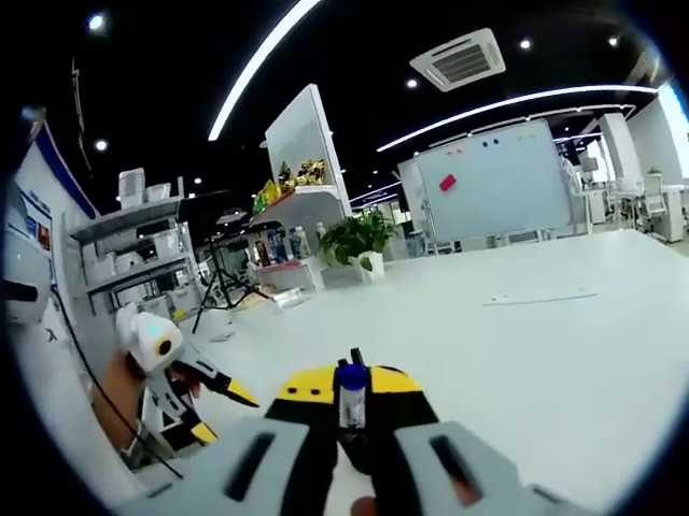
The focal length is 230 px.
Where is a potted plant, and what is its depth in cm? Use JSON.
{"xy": [355, 241], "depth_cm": 95.1}
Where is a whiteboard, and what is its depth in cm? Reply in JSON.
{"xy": [510, 187], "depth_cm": 98.6}
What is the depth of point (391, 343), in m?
0.43
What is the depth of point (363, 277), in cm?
102.6
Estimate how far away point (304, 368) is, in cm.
41.4
